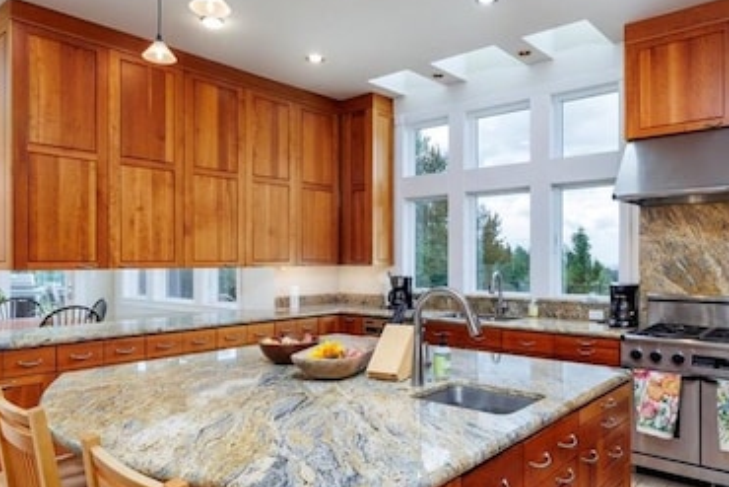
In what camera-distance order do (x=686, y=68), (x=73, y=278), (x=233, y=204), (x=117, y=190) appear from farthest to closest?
(x=73, y=278), (x=233, y=204), (x=117, y=190), (x=686, y=68)

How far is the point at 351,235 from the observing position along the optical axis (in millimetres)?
5735

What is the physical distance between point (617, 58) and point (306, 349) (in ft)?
11.0

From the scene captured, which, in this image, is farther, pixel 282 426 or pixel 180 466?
pixel 282 426

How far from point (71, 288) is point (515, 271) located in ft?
23.2

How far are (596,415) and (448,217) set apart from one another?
3437 millimetres

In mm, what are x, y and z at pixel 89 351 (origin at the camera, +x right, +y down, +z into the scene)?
(-1682, 676, 3537)

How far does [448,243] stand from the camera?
5.29m

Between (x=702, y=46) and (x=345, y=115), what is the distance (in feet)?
10.8

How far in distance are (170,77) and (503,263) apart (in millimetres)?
3161

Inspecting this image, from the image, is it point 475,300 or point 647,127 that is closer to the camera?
point 647,127

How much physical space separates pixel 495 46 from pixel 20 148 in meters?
3.37

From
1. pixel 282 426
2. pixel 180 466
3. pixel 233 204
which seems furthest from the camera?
pixel 233 204

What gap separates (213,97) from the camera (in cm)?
482

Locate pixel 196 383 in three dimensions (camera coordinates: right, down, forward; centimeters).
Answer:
(-63, 54, 215)

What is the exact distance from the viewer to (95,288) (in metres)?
8.90

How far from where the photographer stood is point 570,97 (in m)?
4.57

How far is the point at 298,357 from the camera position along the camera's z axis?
7.22ft

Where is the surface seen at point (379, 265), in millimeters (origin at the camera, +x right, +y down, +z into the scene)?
(168, 231, 5712)

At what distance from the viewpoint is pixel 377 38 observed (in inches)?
165

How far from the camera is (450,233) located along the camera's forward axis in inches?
206

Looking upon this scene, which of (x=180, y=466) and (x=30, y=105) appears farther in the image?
(x=30, y=105)

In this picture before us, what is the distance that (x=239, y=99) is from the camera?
16.4 feet
